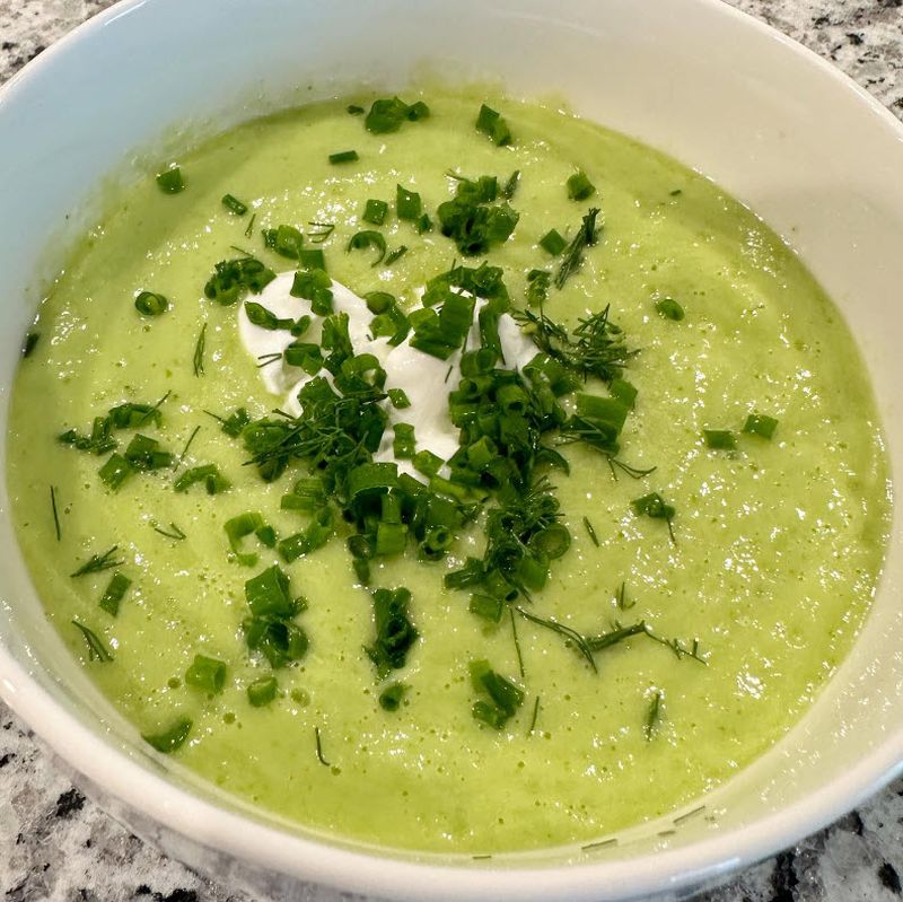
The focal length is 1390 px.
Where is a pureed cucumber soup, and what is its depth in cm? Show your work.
Position in the image: (448, 470)
Endpoints: (15, 388), (882, 558)
Size in the image = √((882 - 15)² + (558 - 388)²) = 884 px
Real size ≈ 13.1 cm
Distance from the camera = focal length · real size / size in the image = 1390 · 13.1 / 884 = 20.6 cm
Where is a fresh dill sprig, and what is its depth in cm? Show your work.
Position in the image: (578, 247)
Endpoints: (558, 287), (598, 208)
Size in the image = √((598 - 558)² + (287 - 208)²) = 89 px
Real size ≈ 1.5 cm
Distance from the camera = focal length · real size / size in the image = 1390 · 1.5 / 89 = 23.4 cm
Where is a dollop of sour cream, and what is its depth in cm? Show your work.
Position in the image: (394, 360)
Endpoints: (238, 326), (525, 365)
Size in the image = √((525 - 238)² + (365 - 326)²) = 290 px
Real size ≈ 4.4 cm
Distance from the camera = focal length · real size / size in the image = 1390 · 4.4 / 290 = 21.1 cm
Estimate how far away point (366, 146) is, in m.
0.248
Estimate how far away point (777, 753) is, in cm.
19.0
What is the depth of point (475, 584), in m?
0.198
